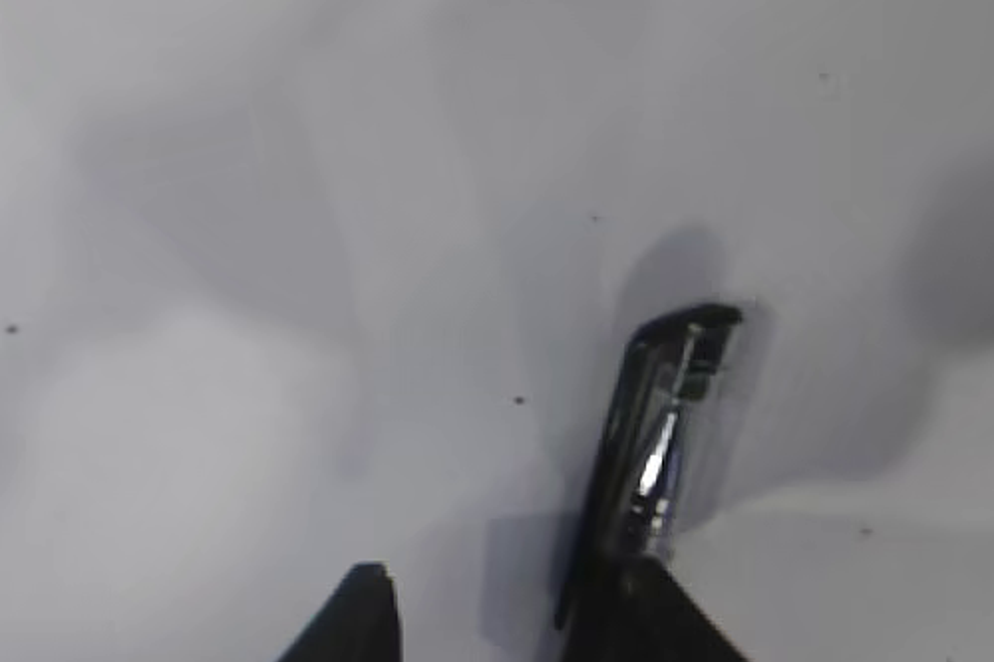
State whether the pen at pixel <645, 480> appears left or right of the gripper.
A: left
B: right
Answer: B: right
